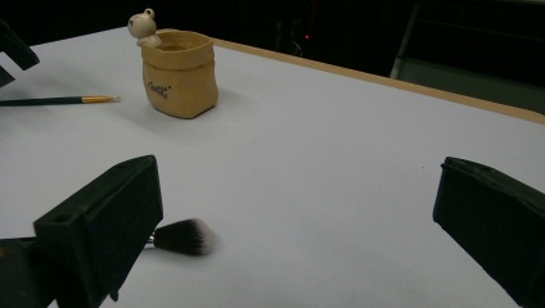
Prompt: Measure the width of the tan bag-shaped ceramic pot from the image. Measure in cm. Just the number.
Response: 7.6

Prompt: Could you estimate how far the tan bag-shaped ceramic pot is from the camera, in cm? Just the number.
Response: 28.5

